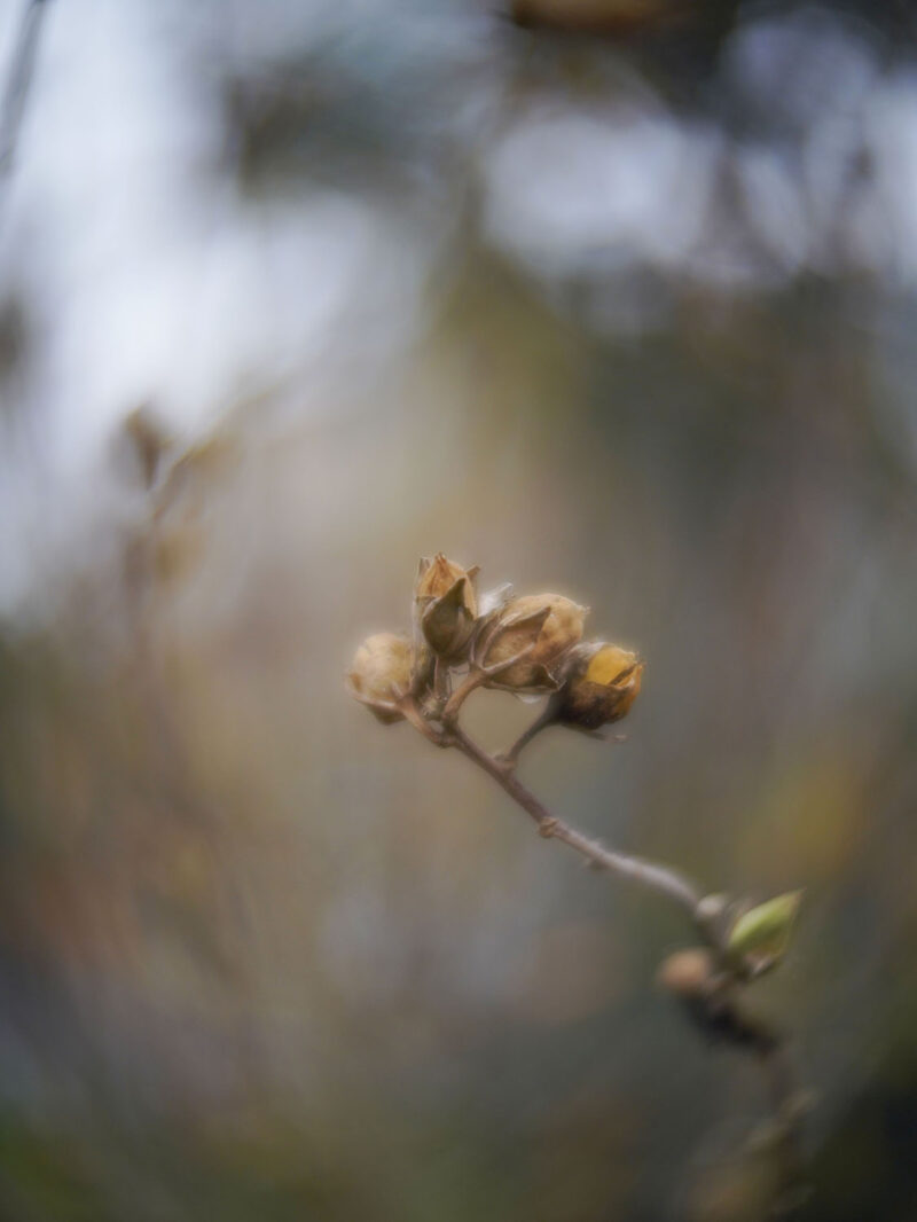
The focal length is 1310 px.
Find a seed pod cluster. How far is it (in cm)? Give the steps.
Pixel: (494, 652)
Opposite edges: (367, 641), (641, 667)
Size in the image = sqrt((641 - 367)^2 + (667 - 641)^2) = 275 px
Physical size ≈ 2.3 cm
Distance from the camera = focal length * physical size / size in the image = 1310 * 2.3 / 275 = 11.0 cm
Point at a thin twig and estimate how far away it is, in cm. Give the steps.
Pixel: (575, 837)
Opposite edges: (449, 735), (696, 910)
Size in the image = sqrt((696 - 449)^2 + (910 - 735)^2) = 303 px
Physical size ≈ 2.5 cm
Distance from the camera = focal length * physical size / size in the image = 1310 * 2.5 / 303 = 10.8 cm
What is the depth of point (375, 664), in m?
0.114
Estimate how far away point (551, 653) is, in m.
0.112
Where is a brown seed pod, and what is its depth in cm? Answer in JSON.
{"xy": [530, 642], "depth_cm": 11.1}
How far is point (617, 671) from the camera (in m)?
0.112
